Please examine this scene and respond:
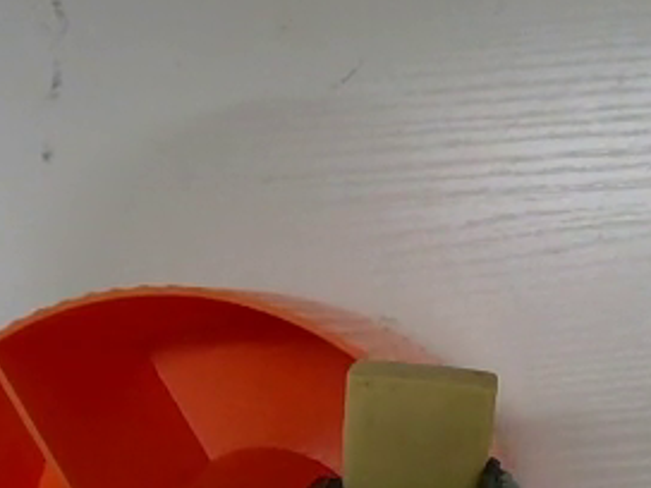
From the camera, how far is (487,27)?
27.6 cm

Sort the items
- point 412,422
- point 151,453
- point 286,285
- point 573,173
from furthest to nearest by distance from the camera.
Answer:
point 286,285 → point 573,173 → point 151,453 → point 412,422

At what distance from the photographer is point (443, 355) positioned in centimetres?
27.3

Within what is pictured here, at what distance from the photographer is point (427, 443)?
138 millimetres

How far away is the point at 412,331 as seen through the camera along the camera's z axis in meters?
0.276

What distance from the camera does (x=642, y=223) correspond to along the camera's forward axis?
0.261 meters

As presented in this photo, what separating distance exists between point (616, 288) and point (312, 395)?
0.091 meters

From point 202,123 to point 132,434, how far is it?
0.103 m

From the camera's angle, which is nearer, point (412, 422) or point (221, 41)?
point (412, 422)

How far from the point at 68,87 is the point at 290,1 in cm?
7.4

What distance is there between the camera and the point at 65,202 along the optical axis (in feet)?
1.005

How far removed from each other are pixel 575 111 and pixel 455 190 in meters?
0.040

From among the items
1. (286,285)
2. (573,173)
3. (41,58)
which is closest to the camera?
(573,173)

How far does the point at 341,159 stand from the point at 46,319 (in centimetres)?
11.4

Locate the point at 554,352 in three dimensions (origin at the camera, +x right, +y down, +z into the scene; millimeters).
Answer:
(65, 31, 265)

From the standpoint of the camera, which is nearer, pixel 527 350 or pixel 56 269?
pixel 527 350

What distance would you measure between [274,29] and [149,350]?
0.332 feet

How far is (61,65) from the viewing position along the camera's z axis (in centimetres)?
30.9

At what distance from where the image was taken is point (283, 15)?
291 mm

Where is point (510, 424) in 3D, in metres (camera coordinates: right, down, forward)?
(0.054, 0.052, 0.267)

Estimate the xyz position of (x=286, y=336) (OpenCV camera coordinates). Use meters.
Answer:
(-0.010, 0.025, 0.259)

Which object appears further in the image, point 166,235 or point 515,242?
point 166,235

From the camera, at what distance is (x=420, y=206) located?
0.278 meters
